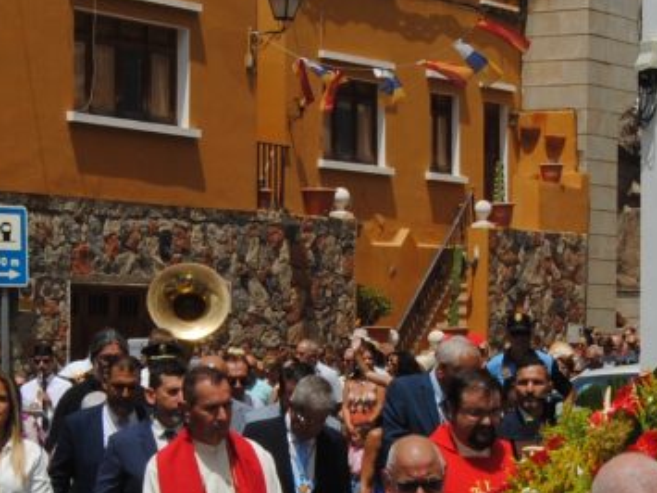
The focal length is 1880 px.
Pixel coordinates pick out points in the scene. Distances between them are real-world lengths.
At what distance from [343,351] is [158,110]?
4416mm

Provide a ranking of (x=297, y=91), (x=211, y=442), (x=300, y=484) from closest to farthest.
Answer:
(x=211, y=442) < (x=300, y=484) < (x=297, y=91)

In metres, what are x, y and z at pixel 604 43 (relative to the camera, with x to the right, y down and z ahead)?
(4.78, -3.53, 32.51)

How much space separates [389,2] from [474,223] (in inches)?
149

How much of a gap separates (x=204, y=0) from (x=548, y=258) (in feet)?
28.2

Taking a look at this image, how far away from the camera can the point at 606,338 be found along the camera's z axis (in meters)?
24.3

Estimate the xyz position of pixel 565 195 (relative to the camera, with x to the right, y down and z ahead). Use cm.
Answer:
(404, -88, 3205)

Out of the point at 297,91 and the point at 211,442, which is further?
the point at 297,91

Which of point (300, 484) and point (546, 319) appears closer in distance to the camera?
point (300, 484)

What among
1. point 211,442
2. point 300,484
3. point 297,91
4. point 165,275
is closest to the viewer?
point 211,442

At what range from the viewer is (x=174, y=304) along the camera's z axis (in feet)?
75.9

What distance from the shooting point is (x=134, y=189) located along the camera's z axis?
2475cm

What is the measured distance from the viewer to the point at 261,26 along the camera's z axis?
2820cm

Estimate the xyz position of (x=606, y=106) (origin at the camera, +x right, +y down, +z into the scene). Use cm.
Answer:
(487, -247, 3292)

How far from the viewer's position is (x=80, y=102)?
2418 centimetres

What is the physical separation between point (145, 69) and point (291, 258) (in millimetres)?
3535

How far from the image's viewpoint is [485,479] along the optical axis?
7.00m

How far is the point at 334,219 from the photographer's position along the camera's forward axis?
90.4 feet

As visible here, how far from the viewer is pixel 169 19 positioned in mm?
25133

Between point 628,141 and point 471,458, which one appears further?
point 628,141

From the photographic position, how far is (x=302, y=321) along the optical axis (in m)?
26.9

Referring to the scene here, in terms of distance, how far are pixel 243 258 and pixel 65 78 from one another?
379cm

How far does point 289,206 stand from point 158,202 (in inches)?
141
